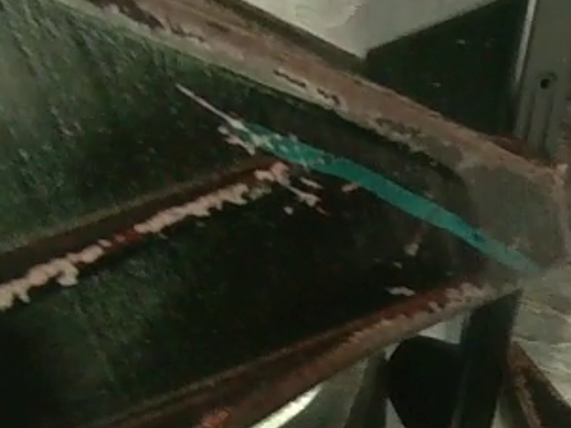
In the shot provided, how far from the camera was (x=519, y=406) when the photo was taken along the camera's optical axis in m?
0.10

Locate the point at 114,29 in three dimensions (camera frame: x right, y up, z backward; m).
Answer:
(-0.015, 0.016, -0.077)

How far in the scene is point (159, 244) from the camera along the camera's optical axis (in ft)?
0.27

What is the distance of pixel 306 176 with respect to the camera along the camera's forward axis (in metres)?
0.09

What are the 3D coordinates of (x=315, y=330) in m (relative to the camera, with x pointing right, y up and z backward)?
(0.004, -0.013, -0.091)

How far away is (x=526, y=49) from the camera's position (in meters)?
0.09

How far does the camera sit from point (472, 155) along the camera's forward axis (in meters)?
0.09

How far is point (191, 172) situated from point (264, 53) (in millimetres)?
13

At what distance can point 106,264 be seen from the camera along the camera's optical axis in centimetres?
8.1

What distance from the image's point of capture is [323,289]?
8.9cm

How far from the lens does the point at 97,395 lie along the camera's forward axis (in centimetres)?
8.5

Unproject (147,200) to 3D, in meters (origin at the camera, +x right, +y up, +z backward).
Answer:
(-0.013, 0.001, -0.082)

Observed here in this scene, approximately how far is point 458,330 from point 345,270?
3.0 centimetres

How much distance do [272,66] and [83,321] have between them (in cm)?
3.0

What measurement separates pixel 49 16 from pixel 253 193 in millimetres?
24

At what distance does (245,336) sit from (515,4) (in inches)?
1.96

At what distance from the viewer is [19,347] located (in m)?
0.08
